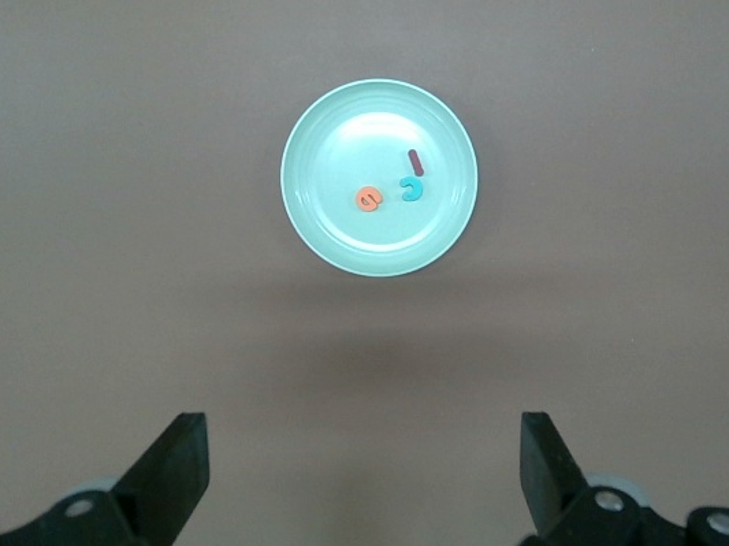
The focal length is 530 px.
Hey, is the green plate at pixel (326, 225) within 10 inches of your fingertips right now? (Y/N)
Answer:
N
